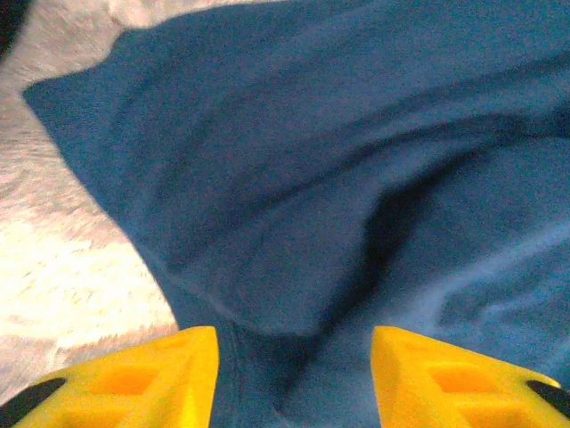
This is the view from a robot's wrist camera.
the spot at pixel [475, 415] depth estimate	2.3 in.
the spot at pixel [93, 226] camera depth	6.0 in.
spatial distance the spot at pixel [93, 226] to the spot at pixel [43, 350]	2.6 in.
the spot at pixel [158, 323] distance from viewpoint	6.4 in.
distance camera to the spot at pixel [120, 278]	6.2 in.
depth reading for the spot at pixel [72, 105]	4.8 in.
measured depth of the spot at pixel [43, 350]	6.4 in.
